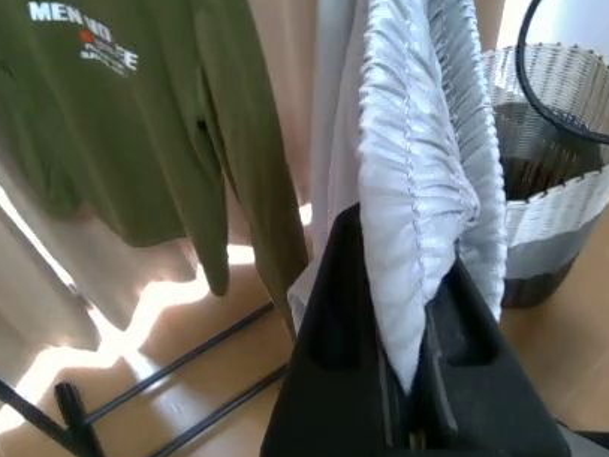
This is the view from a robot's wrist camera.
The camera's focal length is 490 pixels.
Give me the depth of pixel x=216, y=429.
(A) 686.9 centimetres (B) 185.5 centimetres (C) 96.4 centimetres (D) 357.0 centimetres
(C) 96.4 centimetres
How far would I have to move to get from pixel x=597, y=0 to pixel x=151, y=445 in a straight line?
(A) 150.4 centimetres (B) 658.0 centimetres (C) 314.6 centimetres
(A) 150.4 centimetres
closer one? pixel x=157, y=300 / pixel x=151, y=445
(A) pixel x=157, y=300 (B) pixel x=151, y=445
(B) pixel x=151, y=445
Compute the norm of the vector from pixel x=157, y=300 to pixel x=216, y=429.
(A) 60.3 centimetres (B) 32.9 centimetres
(B) 32.9 centimetres
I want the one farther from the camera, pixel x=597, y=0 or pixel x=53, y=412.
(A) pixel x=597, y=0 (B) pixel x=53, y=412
(A) pixel x=597, y=0
